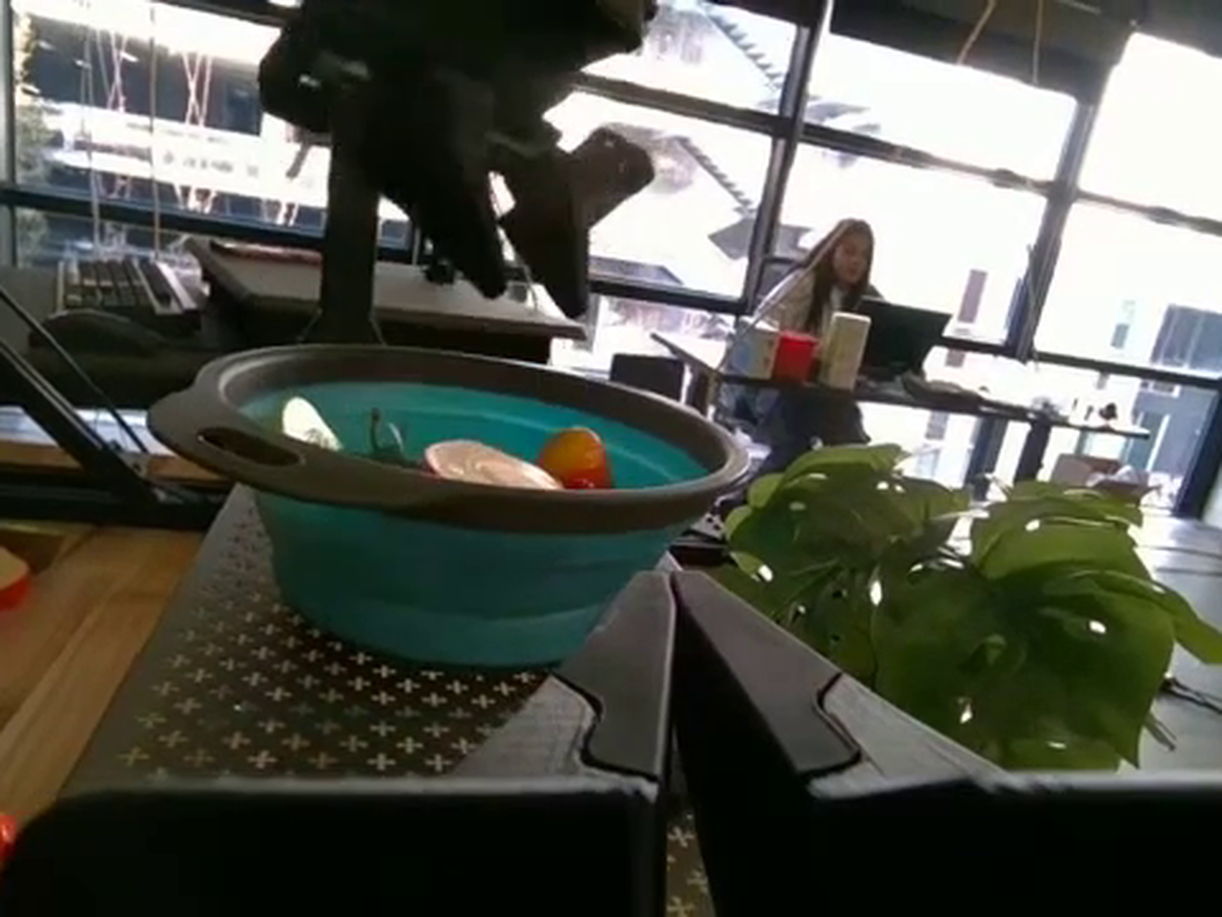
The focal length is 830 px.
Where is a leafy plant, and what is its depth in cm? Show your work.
Position in the image: (1011, 627)
Edge pixels: (799, 461), (1153, 697)
Size in pixels = √((1153 − 799)² + (697 − 461)²) = 425 px
Physical size ≈ 15.0 cm
Distance = focal length × physical size ÷ size in pixels = 830 × 15.0 ÷ 425 = 29.3 cm
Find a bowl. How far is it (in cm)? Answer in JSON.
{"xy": [451, 571], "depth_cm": 24.2}
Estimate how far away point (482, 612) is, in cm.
25.8
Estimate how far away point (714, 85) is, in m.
3.62
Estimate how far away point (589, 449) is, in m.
0.34
